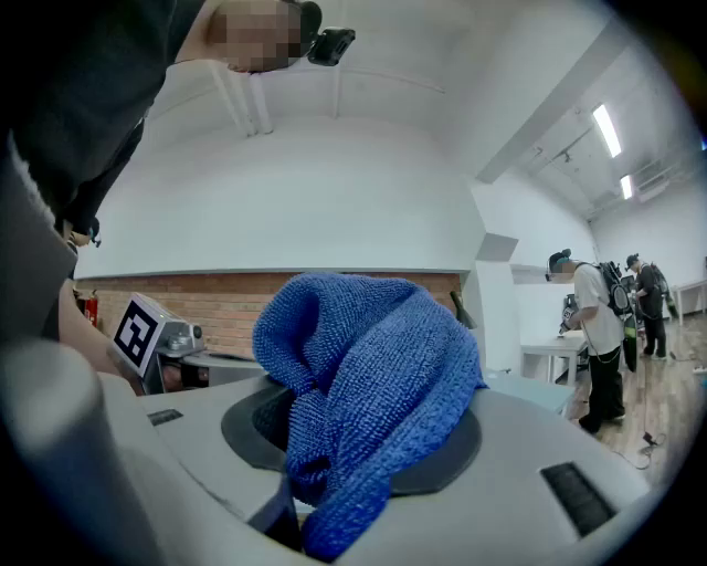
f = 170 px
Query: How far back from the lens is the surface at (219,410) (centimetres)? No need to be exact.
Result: 5
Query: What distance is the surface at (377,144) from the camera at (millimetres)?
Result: 1239
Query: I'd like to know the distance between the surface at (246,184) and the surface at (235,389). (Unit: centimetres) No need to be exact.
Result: 150
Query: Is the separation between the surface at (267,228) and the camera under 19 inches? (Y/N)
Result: N
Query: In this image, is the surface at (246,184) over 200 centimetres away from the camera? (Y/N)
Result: N
